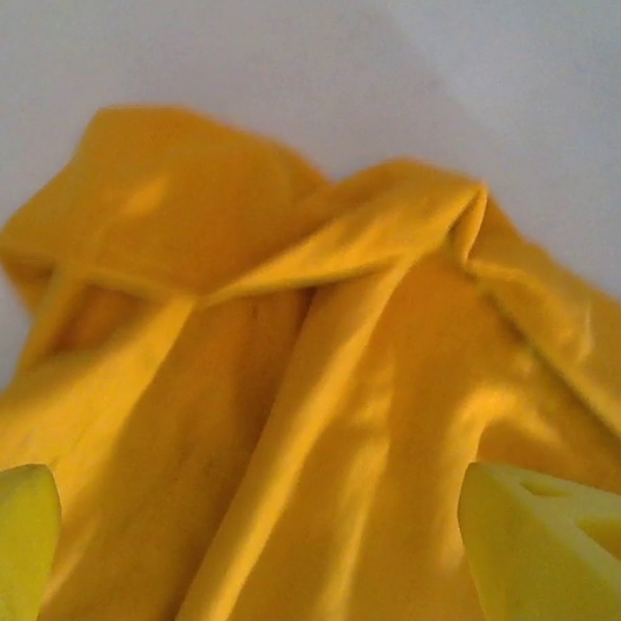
fingertips to the cloth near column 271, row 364, forward component along the gripper's axis only?
That'd be 85mm.
In the left-right direction, how far is the cloth from the fingers?
Maybe 5mm right.
